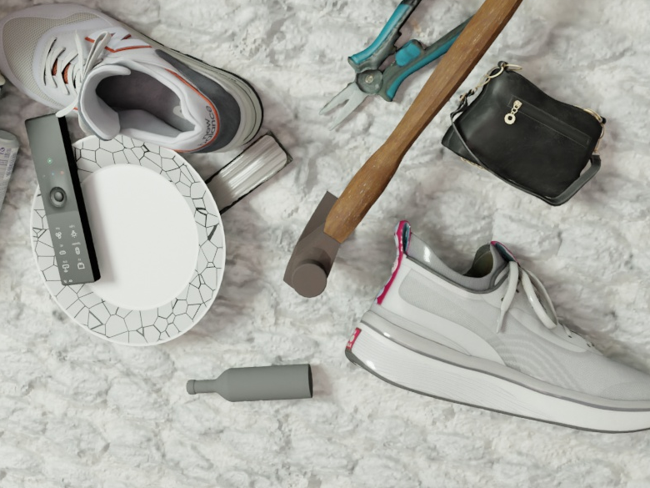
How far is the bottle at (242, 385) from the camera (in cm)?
68.5
